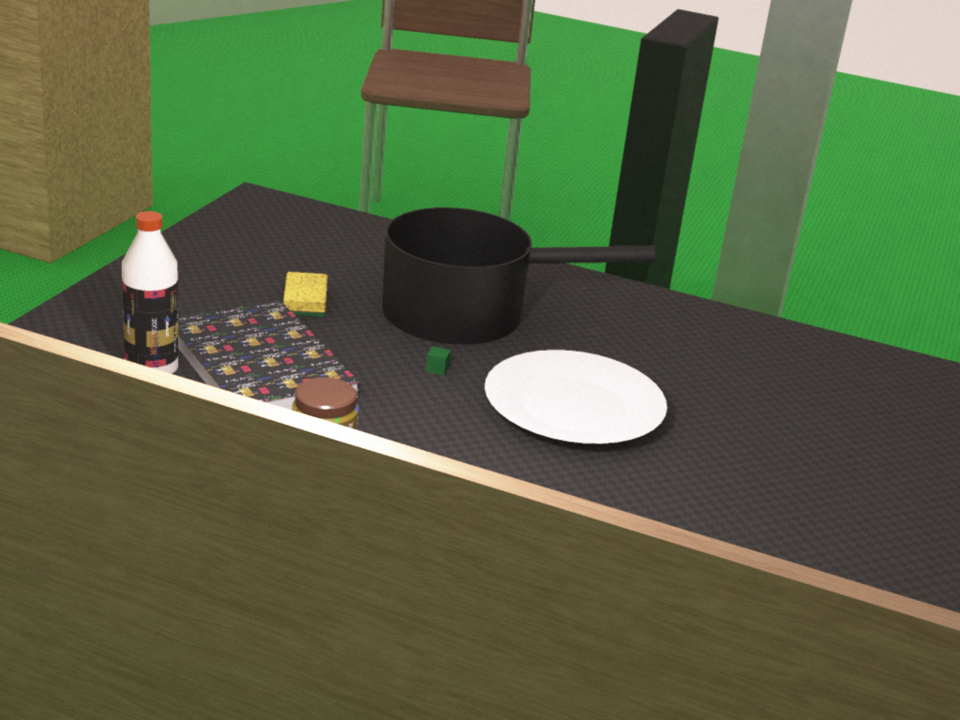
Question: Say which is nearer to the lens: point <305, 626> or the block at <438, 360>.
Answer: point <305, 626>

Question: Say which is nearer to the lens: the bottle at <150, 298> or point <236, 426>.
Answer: point <236, 426>

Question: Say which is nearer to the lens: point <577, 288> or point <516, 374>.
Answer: point <516, 374>

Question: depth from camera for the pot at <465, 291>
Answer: 5.9 feet

